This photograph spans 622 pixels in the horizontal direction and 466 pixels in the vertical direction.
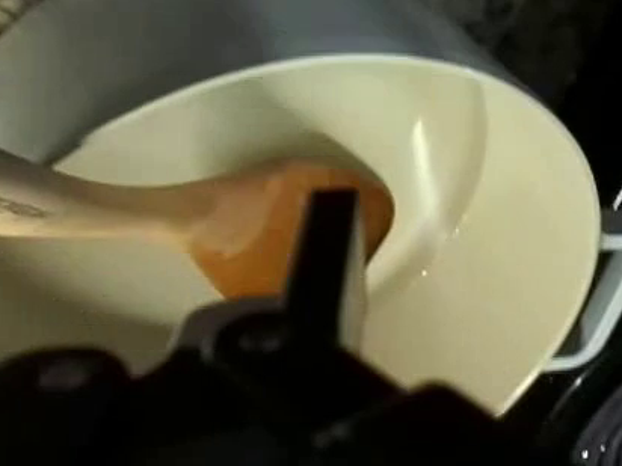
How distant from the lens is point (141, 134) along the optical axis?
44.4cm

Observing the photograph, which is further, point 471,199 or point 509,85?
point 471,199

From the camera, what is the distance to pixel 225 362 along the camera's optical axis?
115 millimetres

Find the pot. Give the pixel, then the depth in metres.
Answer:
(198, 9), 0.354 metres

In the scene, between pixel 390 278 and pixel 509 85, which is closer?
pixel 509 85

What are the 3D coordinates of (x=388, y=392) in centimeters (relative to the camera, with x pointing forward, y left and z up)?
(10.1, -0.7, -1.4)

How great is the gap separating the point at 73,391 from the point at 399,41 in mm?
247

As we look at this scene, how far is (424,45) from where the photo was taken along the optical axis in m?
0.347

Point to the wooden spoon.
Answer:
(94, 210)

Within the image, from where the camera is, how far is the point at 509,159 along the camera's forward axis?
0.453 m

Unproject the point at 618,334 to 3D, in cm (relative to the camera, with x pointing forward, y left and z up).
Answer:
(55.1, -15.5, -5.1)

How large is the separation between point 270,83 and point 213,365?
34.0cm

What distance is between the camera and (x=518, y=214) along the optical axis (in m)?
0.459

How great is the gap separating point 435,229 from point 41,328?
0.173 meters

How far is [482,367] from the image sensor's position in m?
0.489

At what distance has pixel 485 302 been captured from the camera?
48.8cm

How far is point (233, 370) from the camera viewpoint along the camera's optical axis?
0.375 ft

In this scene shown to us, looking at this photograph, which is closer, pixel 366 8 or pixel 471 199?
pixel 366 8

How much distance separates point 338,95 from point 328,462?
0.373 meters
